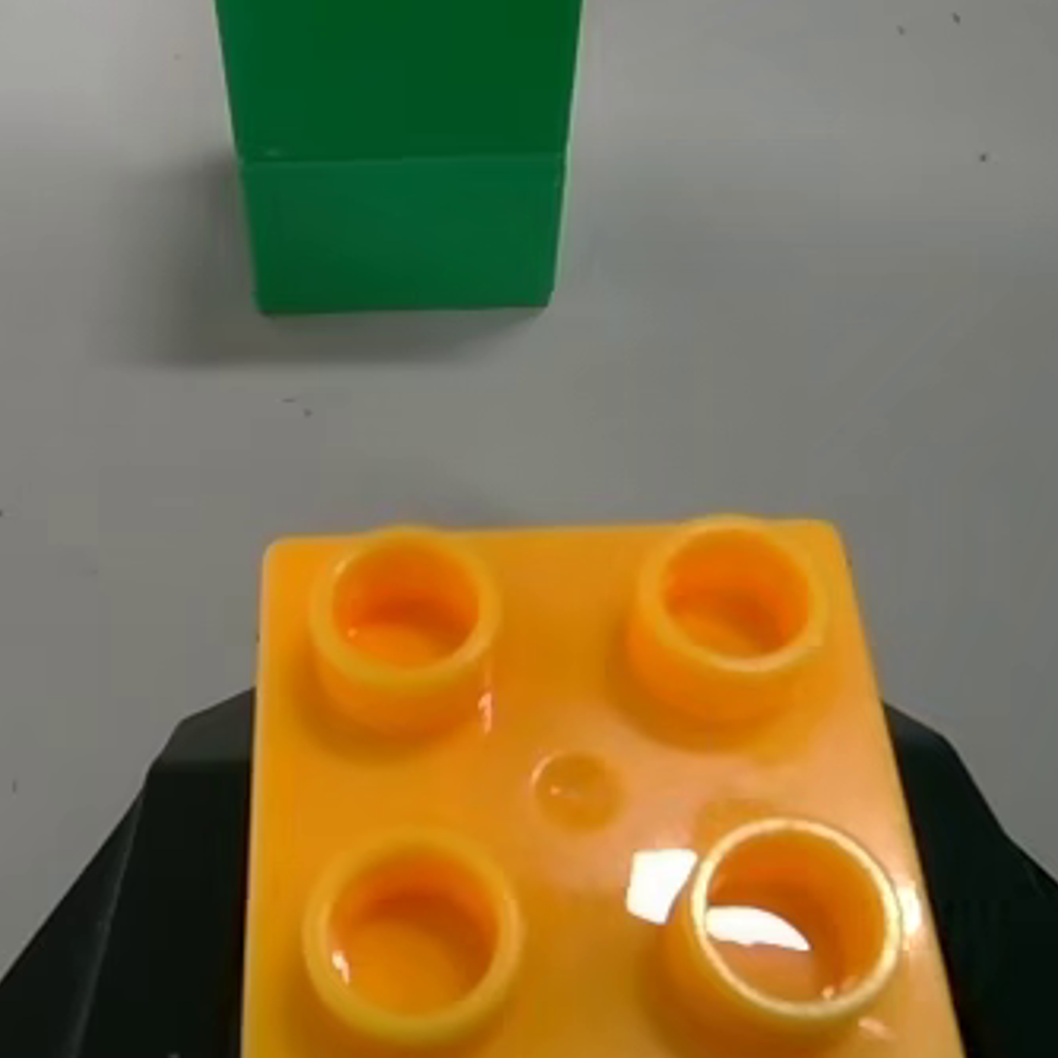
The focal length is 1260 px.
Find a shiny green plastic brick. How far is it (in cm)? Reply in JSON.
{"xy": [397, 102], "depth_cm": 11.7}
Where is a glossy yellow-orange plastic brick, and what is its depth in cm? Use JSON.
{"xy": [600, 837], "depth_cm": 6.4}
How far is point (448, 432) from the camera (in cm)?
13.3
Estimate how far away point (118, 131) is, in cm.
16.0
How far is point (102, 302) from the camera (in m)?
0.144
